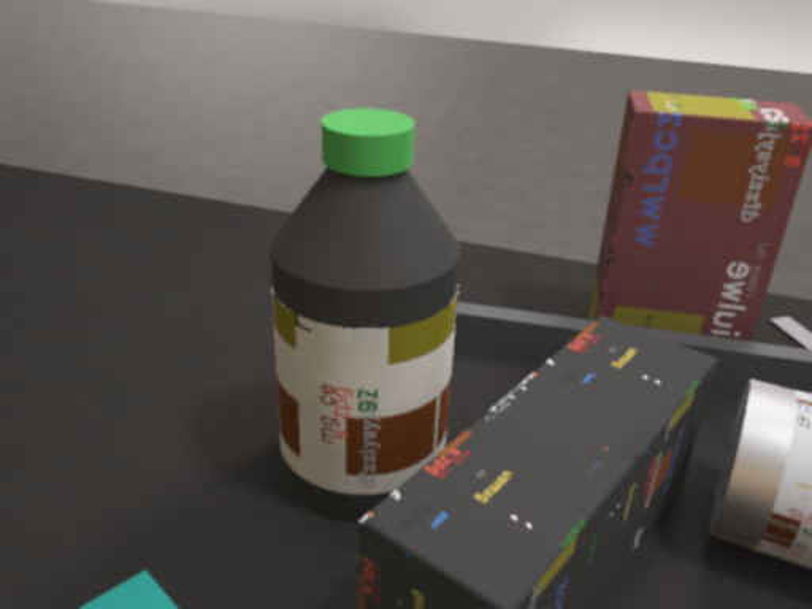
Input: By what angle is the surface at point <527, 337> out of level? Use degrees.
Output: 90 degrees.
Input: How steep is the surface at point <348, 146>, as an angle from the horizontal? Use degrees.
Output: 90 degrees.
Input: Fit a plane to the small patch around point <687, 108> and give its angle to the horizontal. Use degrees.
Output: 2 degrees.
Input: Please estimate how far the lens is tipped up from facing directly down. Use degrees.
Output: 60 degrees.
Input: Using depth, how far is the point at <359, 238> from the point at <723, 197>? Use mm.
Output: 198 mm.
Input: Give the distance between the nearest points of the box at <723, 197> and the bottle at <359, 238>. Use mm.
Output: 116 mm.
